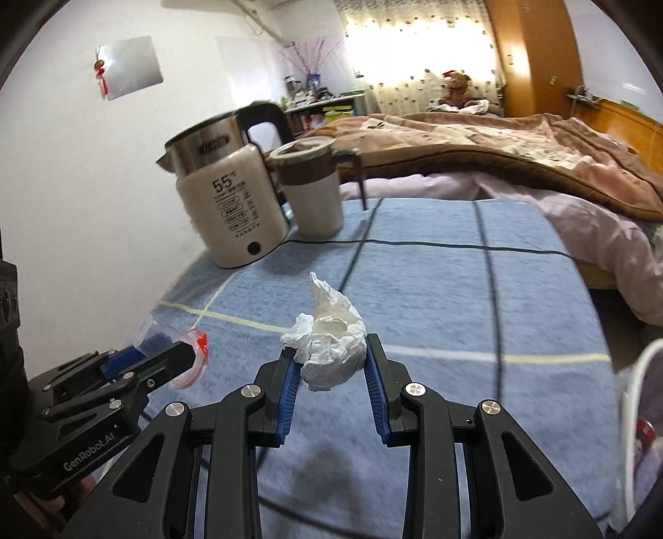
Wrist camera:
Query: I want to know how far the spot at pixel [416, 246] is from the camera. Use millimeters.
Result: 302 mm
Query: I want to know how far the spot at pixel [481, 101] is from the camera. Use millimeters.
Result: 1591 mm
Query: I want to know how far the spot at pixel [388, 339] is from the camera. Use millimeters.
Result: 213 mm
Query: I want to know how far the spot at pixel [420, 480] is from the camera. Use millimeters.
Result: 43 mm
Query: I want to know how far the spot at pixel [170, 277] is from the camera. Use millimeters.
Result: 1196 mm
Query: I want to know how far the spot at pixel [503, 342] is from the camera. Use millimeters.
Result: 177 mm
